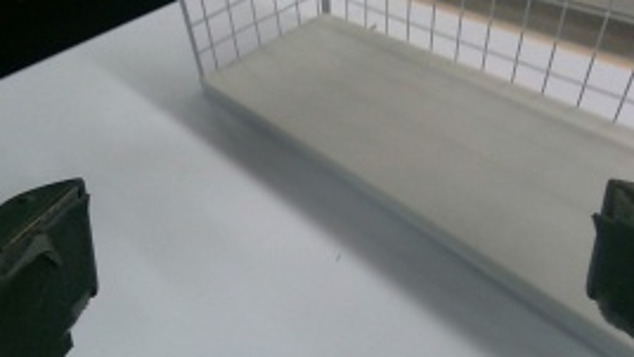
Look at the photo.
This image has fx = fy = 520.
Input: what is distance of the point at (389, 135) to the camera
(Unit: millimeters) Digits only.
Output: 364
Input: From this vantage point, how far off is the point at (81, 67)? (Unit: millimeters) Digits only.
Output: 504
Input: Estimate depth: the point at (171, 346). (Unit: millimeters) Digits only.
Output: 279
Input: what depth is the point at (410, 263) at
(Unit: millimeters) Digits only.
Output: 303
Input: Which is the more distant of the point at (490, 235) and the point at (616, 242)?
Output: point at (490, 235)
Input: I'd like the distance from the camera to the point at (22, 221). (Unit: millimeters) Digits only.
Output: 70
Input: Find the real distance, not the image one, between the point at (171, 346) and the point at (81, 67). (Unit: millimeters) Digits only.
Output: 342
